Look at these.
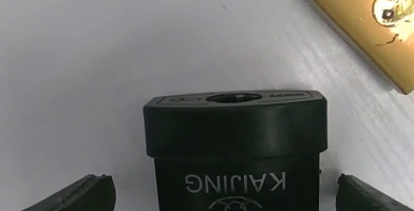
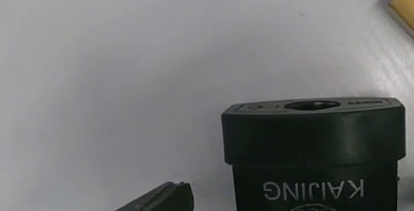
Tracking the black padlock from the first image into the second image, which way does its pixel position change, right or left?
Right.
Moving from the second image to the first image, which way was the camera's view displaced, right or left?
Right.
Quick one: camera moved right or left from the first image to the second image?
Left.
